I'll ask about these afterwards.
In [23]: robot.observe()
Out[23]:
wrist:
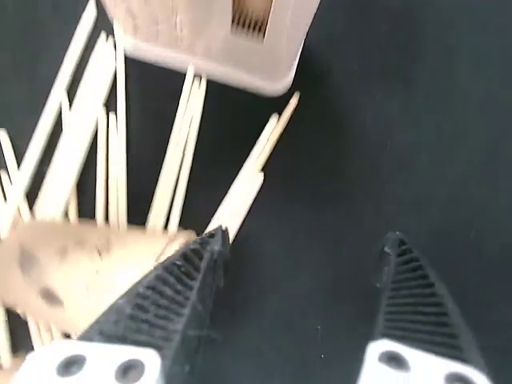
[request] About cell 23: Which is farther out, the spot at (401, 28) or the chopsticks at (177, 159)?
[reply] The spot at (401, 28) lies farther out.
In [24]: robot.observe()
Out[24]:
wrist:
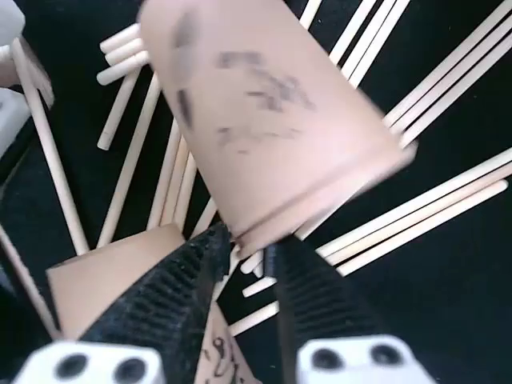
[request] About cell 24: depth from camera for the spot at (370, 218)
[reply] Estimated at 19.3cm.
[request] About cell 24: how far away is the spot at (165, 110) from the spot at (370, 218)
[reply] 12.1cm or so.
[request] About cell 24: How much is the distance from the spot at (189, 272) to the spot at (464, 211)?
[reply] Around 16.1cm, point to point.
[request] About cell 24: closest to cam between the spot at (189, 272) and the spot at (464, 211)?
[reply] The nearer one is the spot at (189, 272).
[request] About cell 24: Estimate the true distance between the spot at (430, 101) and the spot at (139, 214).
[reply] They're about 16.2cm apart.
